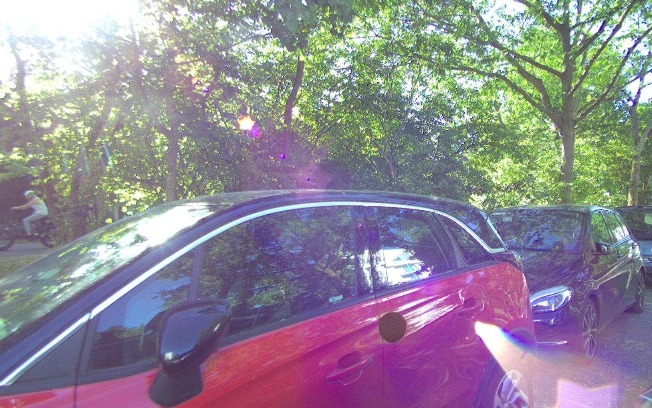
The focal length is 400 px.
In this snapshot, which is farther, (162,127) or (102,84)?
(162,127)

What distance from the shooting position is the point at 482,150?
10615 mm

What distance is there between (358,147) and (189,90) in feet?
25.2

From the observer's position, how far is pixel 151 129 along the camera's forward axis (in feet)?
26.6

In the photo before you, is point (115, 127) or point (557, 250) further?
point (115, 127)

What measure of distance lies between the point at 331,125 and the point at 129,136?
4.97m

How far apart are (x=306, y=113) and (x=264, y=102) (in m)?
4.63

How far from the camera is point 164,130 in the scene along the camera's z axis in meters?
5.87

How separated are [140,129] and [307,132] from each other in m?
4.07

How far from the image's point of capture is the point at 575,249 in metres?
4.17

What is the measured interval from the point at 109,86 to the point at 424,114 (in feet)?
24.6

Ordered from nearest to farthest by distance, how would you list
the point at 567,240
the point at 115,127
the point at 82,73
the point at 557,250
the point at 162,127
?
the point at 82,73 < the point at 557,250 < the point at 567,240 < the point at 162,127 < the point at 115,127

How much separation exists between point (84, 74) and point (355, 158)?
9041mm

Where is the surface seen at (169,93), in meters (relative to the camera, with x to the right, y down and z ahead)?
(-1.86, -1.26, 4.73)

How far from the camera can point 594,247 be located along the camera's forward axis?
13.9 ft

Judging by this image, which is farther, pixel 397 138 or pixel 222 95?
pixel 397 138

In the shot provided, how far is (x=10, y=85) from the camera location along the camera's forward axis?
10974 mm

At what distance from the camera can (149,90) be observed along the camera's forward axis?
4605mm

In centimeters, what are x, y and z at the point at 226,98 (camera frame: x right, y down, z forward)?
(-115, -118, 462)

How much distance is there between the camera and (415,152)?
25.8 ft

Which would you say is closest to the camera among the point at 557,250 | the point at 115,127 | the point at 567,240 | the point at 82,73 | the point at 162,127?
the point at 82,73

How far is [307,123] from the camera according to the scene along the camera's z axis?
32.7ft

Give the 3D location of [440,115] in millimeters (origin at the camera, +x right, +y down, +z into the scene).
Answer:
(3021, -2235, 10299)
